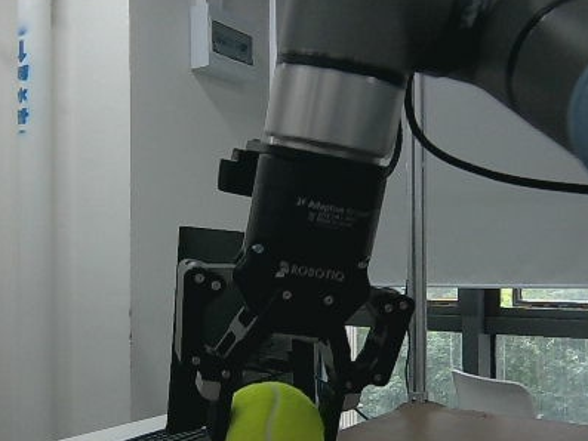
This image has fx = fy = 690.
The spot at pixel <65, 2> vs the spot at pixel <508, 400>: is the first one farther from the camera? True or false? true
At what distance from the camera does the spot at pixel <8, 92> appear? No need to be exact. 9 feet
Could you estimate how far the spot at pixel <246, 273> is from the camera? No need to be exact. 1 foot
